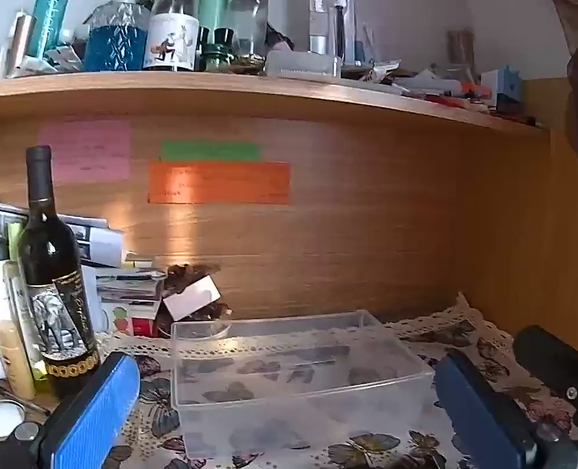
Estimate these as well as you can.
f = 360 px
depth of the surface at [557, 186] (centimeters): 38.7
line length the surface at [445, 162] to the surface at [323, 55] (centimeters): 41.6
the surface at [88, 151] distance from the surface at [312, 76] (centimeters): 34.1
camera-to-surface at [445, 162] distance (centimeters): 60.4
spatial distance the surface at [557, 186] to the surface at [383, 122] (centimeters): 26.7
